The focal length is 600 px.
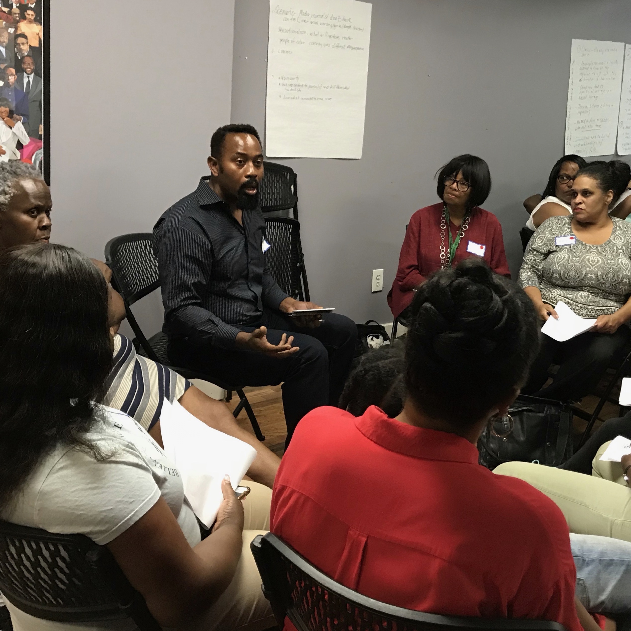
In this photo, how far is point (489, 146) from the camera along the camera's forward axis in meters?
4.12

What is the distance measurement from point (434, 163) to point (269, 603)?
3210 millimetres

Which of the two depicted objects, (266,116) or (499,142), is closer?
(266,116)

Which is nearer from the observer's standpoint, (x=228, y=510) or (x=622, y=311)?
(x=228, y=510)

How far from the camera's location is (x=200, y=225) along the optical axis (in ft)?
7.48

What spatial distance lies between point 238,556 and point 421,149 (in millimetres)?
3128

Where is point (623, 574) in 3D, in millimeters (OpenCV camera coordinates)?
(618, 520, 1202)

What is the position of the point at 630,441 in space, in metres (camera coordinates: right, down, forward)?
(0.92, 0.37, 1.75)

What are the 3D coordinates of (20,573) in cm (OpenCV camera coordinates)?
(-45, 40, 92)

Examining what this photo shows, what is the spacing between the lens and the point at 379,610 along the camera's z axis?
72 centimetres

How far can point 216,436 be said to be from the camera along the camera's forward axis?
144cm

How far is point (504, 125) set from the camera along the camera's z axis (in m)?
4.16

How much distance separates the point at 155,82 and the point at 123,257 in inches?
33.4

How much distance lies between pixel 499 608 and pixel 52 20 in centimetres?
243

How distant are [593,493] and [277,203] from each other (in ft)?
6.71

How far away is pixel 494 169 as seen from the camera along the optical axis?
419 centimetres

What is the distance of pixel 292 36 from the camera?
9.93 feet

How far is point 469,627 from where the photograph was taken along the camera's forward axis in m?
0.70

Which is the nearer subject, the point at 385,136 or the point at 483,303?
the point at 483,303

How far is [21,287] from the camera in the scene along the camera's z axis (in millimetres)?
901

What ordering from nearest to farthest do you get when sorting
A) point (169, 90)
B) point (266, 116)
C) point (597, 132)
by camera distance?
point (169, 90), point (266, 116), point (597, 132)

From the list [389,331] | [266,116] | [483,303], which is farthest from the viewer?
[389,331]

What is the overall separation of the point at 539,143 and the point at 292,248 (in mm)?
2359
